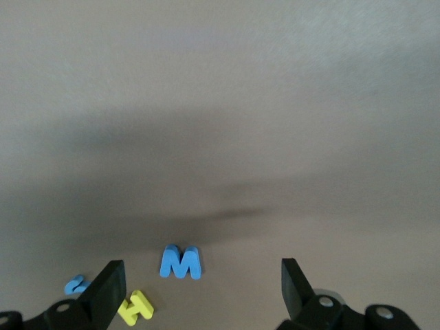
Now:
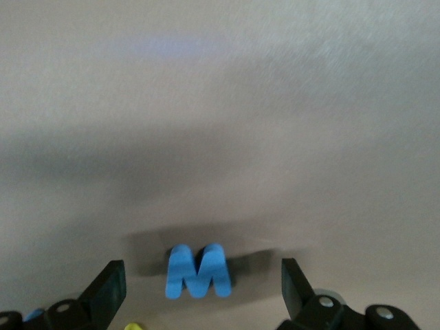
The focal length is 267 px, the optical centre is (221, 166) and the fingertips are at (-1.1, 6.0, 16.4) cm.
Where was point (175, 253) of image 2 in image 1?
[168, 250]
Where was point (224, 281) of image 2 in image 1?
[197, 270]
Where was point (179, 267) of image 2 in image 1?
[169, 258]
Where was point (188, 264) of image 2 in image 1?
[175, 257]
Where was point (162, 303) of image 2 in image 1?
[157, 278]
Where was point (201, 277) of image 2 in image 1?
[182, 266]
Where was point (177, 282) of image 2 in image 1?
[167, 267]
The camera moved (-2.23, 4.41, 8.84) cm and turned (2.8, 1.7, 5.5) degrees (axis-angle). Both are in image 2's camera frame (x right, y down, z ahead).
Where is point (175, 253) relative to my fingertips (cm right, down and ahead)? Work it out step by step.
Match in image 1: (168, 250)
Lens distortion: small
With the camera's turn undone = (168, 250) rotated by (-2.8, -1.7, -5.5) degrees = (168, 270)
Disparity in y = 270 - 253 = 17 px
Pixels from centre = 270 - 166 = 104 px
Depth = (focal length * move down - pixels from centre * move ahead) / disparity = (267 * 4.41 - 104 * 8.84) / 17 = (1177.47 - 919.36) / 17 = 258.11 / 17 = 15.2 cm
Right of the camera = (x - centre x) * depth / focal length = (175 - 221) * 15.2 / 267 = -2.6 cm
Down from the camera = (y - centre y) * depth / focal length = (253 - 166) * 15.2 / 267 = 5.0 cm
Offset = (right, down, depth) - fingertips = (-2.6, 5.0, 15.2) - (-1.1, 6.0, 16.4) = (-1.5, -1.0, -1.2) cm
Between the fingers? maybe
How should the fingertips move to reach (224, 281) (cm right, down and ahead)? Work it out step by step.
Match in image 1: (197, 270)
Lens distortion: small
With the camera's turn undone = (197, 270) rotated by (-2.8, -1.7, -5.5) degrees = (199, 288)
Disparity in x = 199 - 224 = -25 px
Pixels from centre = 199 - 221 = -22 px
Depth = (focal length * move right - pixels from centre * move ahead) / disparity = (267 * (-2.23) - (-22) * 8.84) / (-25) = (-595.41 - (-194.48)) / (-25) = -400.93 / (-25) = 16.0 cm
Right of the camera = (x - centre x) * depth / focal length = (224 - 221) * 16.0 / 267 = 0.2 cm
Down from the camera = (y - centre y) * depth / focal length = (281 - 166) * 16.0 / 267 = 6.9 cm
Offset = (right, down, depth) - fingertips = (0.2, 6.9, 16.0) - (-1.1, 6.0, 16.4) = (1.3, 0.9, -0.4) cm
Between the fingers? yes
